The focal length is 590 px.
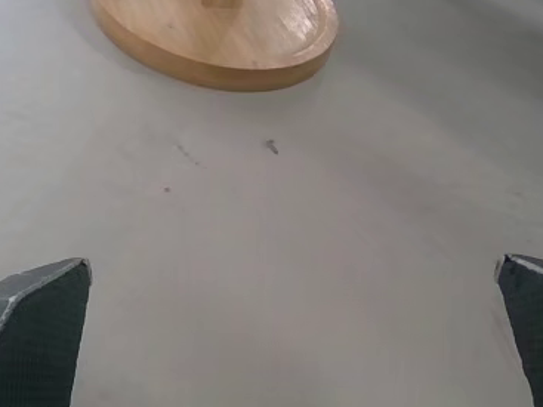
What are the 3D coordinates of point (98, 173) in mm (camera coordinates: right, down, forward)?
(-61, -10, 203)

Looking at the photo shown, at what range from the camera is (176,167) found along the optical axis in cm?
21.5

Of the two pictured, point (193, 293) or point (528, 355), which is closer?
point (528, 355)

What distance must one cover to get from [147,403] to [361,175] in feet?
0.42

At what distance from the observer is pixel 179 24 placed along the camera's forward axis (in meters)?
0.26

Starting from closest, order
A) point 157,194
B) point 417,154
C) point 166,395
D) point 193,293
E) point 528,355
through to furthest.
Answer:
point 528,355 < point 166,395 < point 193,293 < point 157,194 < point 417,154

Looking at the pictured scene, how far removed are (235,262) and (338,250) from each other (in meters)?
0.04

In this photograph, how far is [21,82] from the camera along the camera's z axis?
22.4 cm

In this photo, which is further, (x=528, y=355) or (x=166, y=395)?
(x=166, y=395)

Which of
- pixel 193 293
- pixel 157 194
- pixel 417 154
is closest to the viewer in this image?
pixel 193 293

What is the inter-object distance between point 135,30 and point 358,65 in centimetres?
11.0

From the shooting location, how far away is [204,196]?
209 mm

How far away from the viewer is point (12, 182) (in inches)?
7.48

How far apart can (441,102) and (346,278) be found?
0.13 m

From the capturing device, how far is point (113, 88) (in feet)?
0.78

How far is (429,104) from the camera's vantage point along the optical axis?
286 millimetres

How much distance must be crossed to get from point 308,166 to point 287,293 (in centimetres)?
6.4

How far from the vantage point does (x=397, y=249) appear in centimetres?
21.5

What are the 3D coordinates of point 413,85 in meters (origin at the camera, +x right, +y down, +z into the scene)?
(0.069, -0.058, 0.294)

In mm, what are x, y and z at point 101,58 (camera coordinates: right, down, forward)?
(-72, -61, 248)

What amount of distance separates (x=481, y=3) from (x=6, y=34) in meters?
0.28

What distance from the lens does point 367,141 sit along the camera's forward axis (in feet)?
0.84
